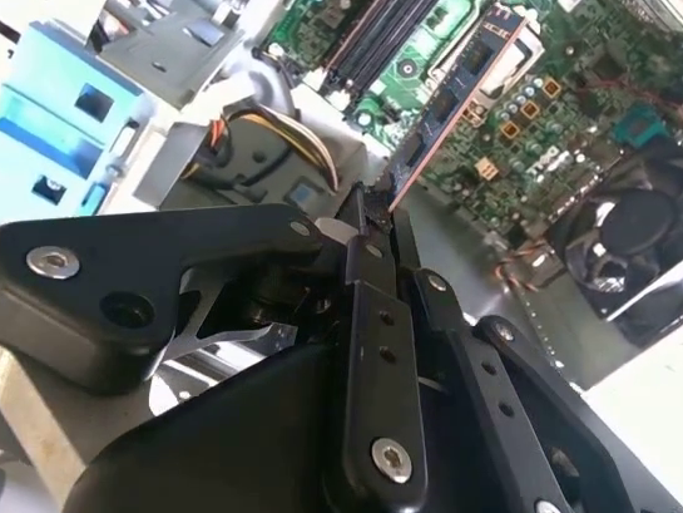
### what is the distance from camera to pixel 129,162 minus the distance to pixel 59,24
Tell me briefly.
Compared with pixel 59,24, pixel 129,162 is farther from the lens by 2.6cm.

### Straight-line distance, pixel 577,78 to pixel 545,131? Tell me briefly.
Pixel 577,78 and pixel 545,131 are 3.9cm apart.

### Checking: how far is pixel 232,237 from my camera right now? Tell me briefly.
In camera coordinates, pixel 232,237 has a depth of 9.8cm.

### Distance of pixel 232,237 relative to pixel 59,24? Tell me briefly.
Measured point to point, pixel 59,24 and pixel 232,237 are 12.9cm apart.

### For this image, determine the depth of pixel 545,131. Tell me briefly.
The camera sees pixel 545,131 at a depth of 34.2cm.

